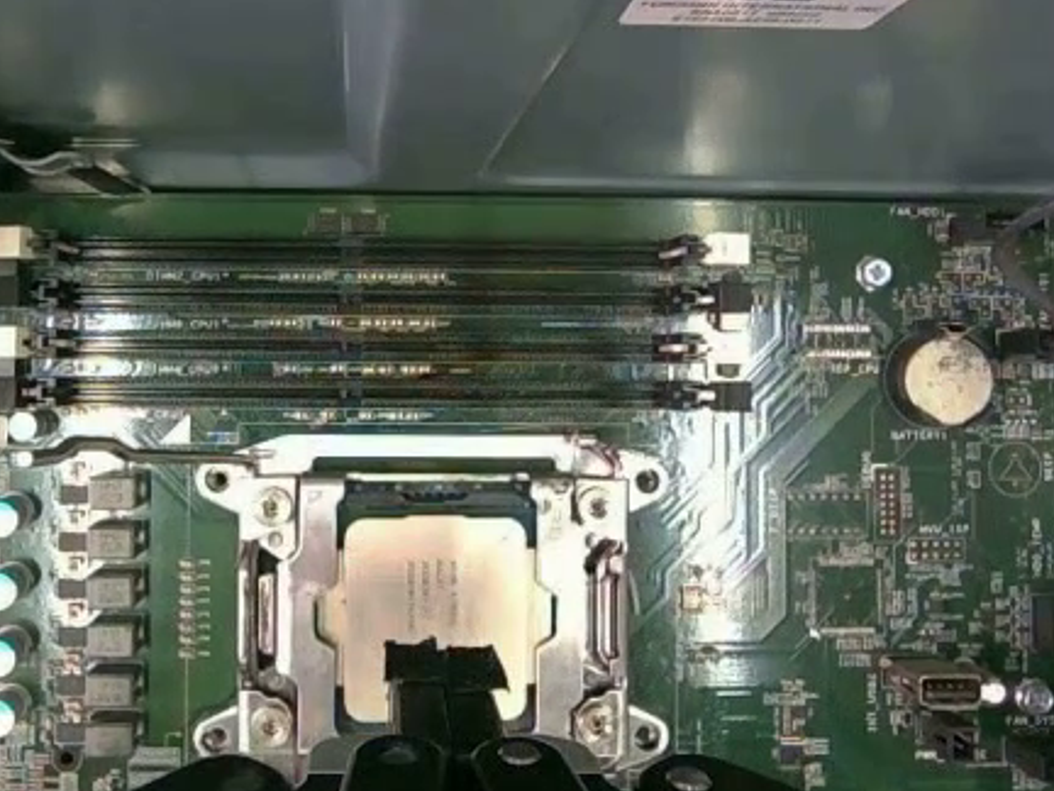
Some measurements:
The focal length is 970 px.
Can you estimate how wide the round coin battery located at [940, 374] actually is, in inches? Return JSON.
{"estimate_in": 0.9}
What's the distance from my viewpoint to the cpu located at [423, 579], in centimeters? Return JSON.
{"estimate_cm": 20.6}
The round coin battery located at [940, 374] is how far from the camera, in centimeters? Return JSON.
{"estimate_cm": 21.3}
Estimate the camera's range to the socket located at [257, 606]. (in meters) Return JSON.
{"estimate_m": 0.208}
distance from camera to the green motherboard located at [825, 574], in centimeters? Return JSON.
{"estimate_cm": 21.7}
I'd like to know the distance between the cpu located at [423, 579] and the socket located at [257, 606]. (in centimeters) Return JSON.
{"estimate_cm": 3.6}
